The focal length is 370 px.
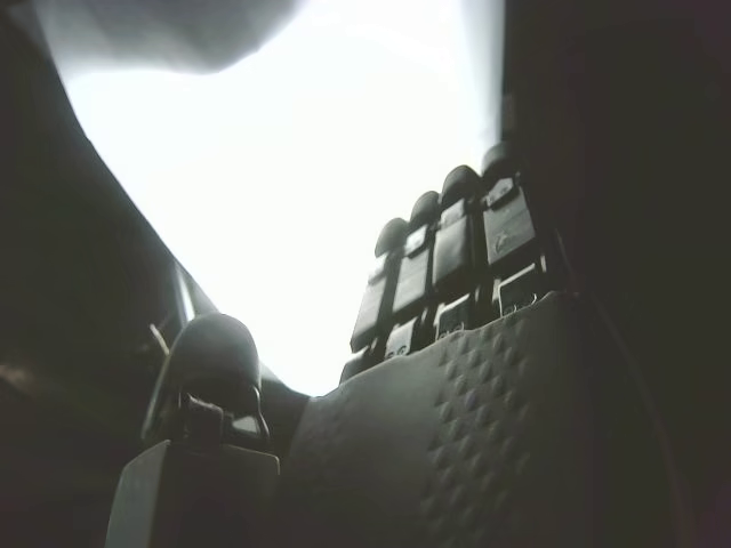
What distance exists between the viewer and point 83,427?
82.8cm

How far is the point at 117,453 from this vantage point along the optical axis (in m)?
0.867

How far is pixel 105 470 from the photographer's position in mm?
858
